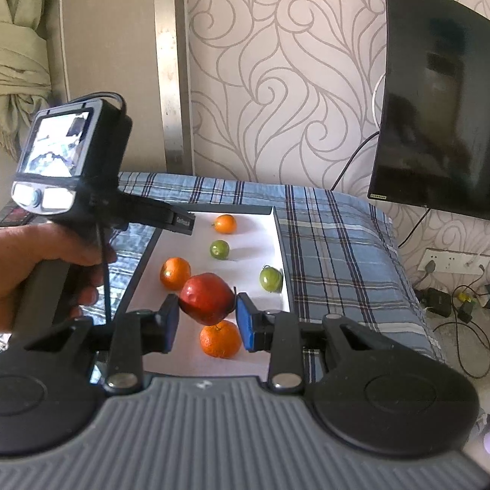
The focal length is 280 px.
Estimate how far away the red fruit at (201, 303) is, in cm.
13.7
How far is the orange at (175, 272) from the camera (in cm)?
32.9
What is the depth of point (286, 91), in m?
0.578
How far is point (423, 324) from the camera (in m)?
0.273
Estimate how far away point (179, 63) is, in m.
0.545
